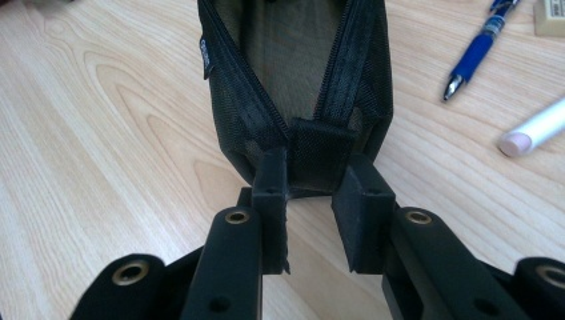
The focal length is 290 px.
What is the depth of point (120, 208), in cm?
17.2
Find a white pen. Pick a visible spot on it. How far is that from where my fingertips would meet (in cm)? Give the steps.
Where the fingertips would meet: at (304, 176), depth ~ 11.2 cm
White pen: at (519, 142), depth ~ 14.2 cm
Forward = object depth - fingertip depth = 14.2 - 11.2 = 3.0 cm
Right of the fingertips ~ 10.8 cm
Down from the fingertips ~ -1.5 cm
Total distance = sqrt(forward**2 + right**2 + down**2) = sqrt(3.0**2 + 10.8**2 + (-1.5)**2) = 11.3 cm
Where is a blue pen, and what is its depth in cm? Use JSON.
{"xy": [472, 60], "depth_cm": 17.3}
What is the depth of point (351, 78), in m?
0.088
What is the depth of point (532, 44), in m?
0.184
